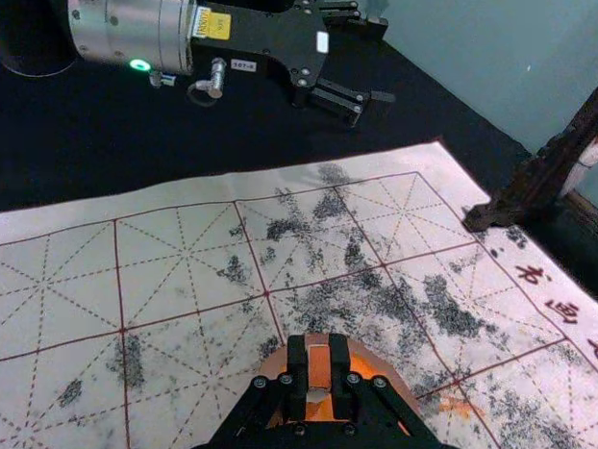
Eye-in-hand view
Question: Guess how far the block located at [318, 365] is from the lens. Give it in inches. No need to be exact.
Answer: 6 inches

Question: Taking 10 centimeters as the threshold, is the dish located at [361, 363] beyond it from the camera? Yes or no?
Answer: Yes

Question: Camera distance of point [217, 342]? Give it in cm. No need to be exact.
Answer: 25 centimeters

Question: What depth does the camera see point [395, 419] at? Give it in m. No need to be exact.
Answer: 0.12 meters

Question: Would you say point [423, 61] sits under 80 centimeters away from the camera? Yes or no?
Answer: Yes

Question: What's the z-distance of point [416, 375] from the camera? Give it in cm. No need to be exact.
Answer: 24 centimeters

